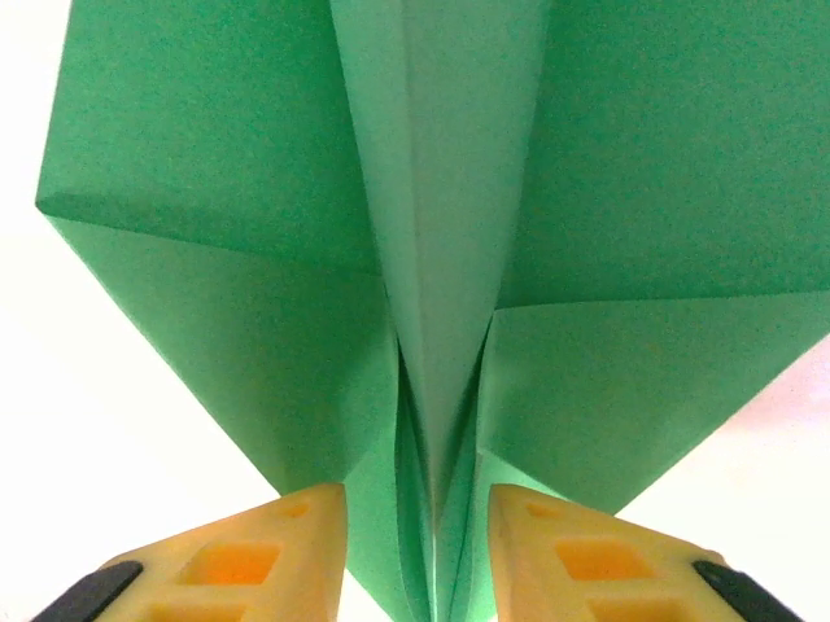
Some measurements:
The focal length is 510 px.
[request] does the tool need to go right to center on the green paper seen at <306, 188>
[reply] No
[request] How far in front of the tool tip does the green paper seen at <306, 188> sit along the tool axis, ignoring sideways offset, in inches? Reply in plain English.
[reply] The fingertips would draw even with the green paper seen at <306, 188> after a forward move of 0.4 inches.
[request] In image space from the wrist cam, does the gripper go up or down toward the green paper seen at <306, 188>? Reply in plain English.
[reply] For the fingers to point right at the green paper seen at <306, 188>, the wrist-cam view says move up.
